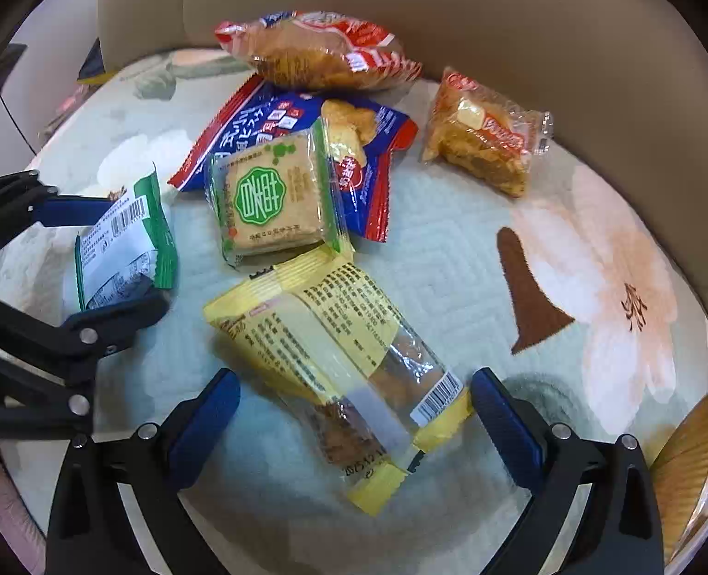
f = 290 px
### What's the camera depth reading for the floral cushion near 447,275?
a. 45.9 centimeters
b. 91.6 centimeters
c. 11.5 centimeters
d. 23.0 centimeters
c. 11.5 centimeters

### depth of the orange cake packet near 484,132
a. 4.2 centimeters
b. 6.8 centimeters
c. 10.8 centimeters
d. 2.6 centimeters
c. 10.8 centimeters

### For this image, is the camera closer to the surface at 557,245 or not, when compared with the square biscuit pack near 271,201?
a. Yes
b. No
b. No

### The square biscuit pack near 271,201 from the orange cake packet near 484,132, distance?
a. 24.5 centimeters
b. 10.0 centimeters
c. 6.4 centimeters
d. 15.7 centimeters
b. 10.0 centimeters

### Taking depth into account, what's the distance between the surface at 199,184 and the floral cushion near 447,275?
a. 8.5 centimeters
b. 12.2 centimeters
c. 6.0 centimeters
b. 12.2 centimeters

